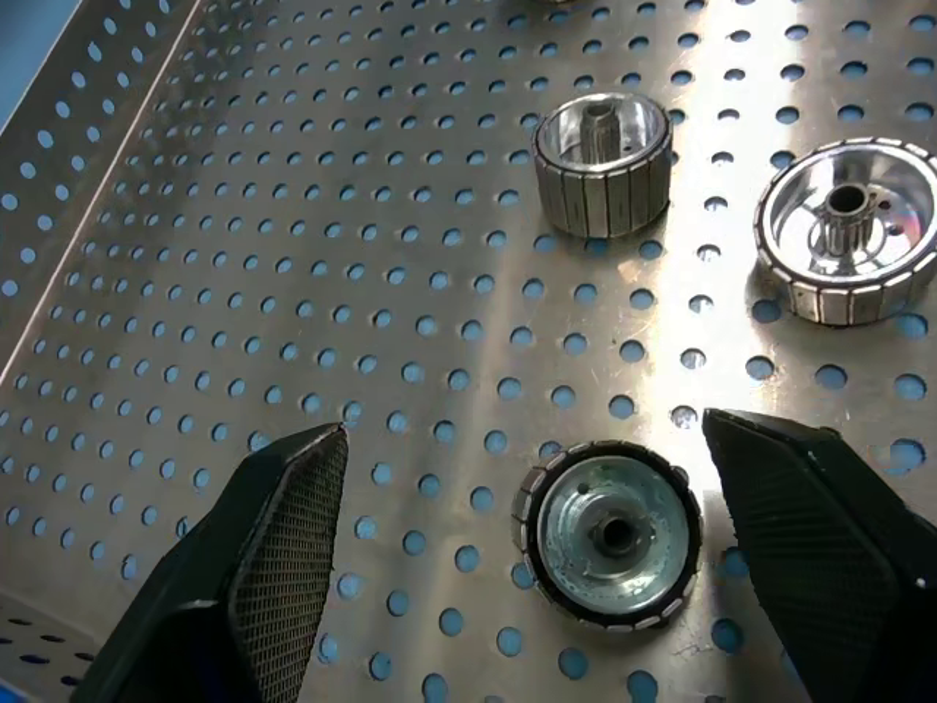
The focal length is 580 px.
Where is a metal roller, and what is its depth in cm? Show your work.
Location: (603, 142)
Endpoints: (603, 94), (603, 236)
Size in pixels = 236 - 94 = 142 px
Actual size ≈ 4.0 cm
Depth = focal length × actual size / size in pixels = 580 × 4.0 / 142 = 16.3 cm
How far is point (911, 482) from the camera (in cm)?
12.5
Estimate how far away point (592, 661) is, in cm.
12.8
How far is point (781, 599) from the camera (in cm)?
8.1
